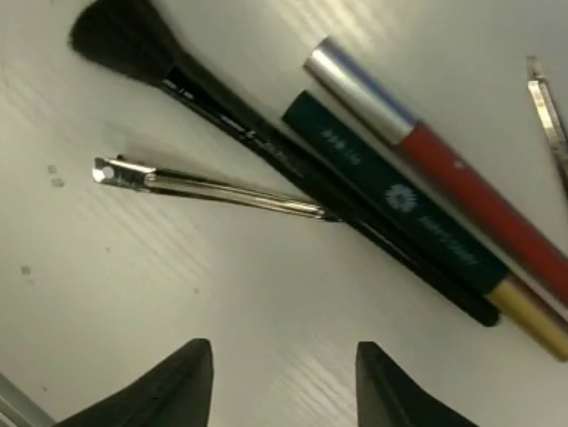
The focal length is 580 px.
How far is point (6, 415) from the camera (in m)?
0.248
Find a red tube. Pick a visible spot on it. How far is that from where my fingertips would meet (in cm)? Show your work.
Where the fingertips would meet: at (281, 352), depth ≈ 14.9 cm
Red tube: at (446, 171), depth ≈ 18.8 cm
Ahead = object depth − fingertip depth = 18.8 − 14.9 = 3.9 cm
Right of the fingertips ≈ 5.2 cm
Down from the fingertips ≈ -5.4 cm
Straight-line distance = √(ahead² + right² + down²) = √(3.9² + 5.2² + (-5.4)²) = 8.5 cm
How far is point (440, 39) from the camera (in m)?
0.185
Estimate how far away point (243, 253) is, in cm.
21.4
